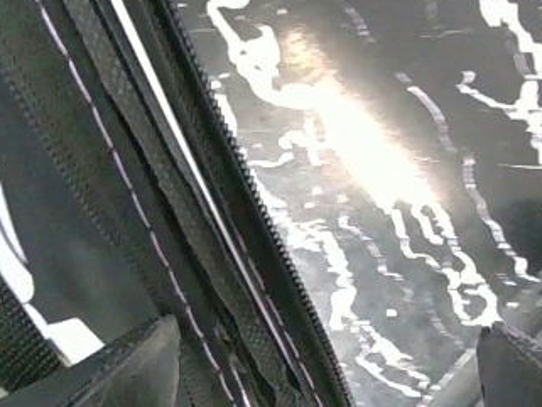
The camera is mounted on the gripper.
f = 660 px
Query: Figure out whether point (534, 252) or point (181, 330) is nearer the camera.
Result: Point (181, 330).
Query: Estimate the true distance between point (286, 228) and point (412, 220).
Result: About 0.072 m.
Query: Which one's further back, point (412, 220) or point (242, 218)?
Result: Point (412, 220).
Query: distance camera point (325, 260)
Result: About 0.334 m.
